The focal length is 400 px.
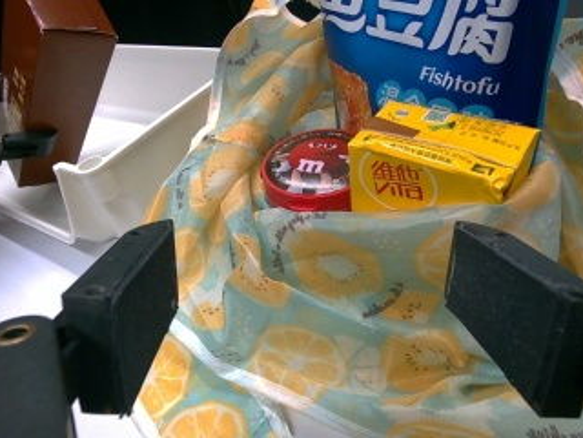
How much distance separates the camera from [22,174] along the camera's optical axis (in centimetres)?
33.5

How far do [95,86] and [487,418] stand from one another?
31.1 centimetres

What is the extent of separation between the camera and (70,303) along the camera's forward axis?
0.064m

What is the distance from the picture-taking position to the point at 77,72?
27.1 centimetres

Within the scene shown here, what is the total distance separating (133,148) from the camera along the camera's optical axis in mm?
258

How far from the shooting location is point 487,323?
8.8 cm

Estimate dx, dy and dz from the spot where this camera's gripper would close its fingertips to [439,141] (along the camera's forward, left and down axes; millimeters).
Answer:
(44, -53, -37)

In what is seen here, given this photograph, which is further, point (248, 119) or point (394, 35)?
point (248, 119)

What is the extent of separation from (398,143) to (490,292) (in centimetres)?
8.8

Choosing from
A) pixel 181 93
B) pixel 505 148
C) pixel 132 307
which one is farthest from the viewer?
pixel 181 93

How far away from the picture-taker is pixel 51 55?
25.2cm

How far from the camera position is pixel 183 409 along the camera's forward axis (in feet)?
0.654

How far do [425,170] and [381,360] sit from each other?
81mm

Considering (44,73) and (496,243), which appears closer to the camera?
(496,243)

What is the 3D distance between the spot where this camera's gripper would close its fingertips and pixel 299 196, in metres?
0.089

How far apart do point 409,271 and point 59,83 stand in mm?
265

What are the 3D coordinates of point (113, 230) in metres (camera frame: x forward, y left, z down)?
(0.279, 0.128, 0.009)

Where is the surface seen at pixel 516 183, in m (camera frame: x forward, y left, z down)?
(0.151, -0.084, -0.013)

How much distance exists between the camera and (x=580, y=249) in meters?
0.178

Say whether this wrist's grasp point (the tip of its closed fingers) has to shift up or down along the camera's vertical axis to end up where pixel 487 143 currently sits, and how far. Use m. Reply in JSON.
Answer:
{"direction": "up", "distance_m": 0.035}

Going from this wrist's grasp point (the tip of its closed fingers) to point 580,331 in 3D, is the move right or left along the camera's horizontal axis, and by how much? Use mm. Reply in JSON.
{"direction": "right", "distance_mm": 44}

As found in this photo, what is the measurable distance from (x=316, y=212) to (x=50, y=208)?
0.927ft

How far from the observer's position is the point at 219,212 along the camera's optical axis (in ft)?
0.757

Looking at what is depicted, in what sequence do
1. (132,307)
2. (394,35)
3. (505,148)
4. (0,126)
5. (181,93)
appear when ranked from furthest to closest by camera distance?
(181,93), (0,126), (394,35), (505,148), (132,307)

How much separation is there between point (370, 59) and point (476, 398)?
0.166 m

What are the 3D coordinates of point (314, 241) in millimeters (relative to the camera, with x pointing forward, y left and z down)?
(188, -10, 11)

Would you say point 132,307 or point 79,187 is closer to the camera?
point 132,307
